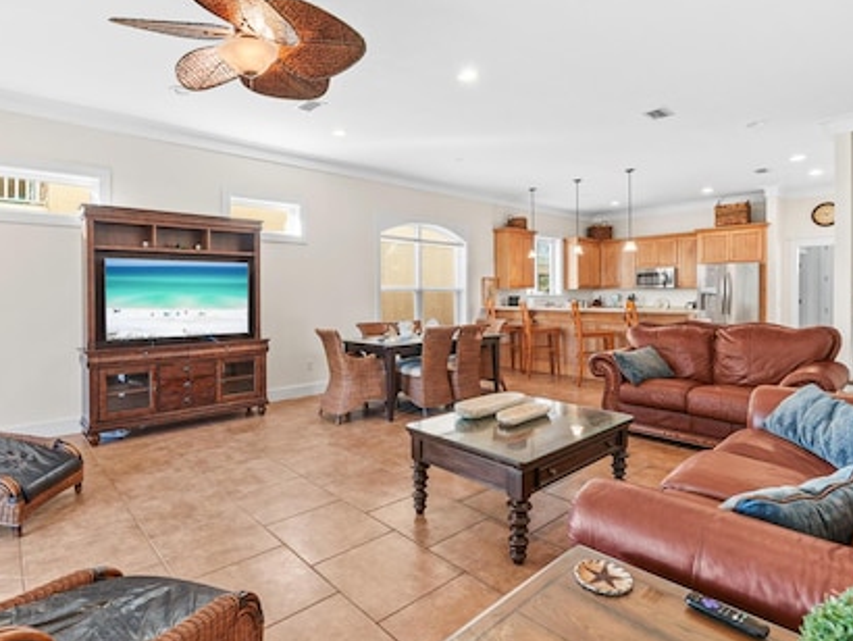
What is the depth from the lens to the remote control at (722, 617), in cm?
107.6
